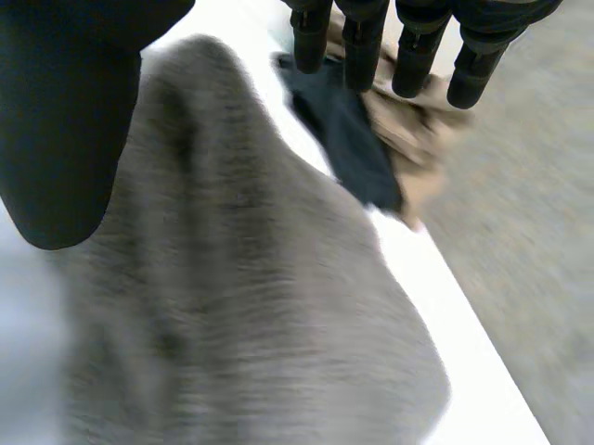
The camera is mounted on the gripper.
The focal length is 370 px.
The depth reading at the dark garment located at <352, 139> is 463 mm.
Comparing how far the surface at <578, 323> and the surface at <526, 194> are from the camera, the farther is the surface at <526, 194>.
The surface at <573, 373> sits 538 mm from the camera.
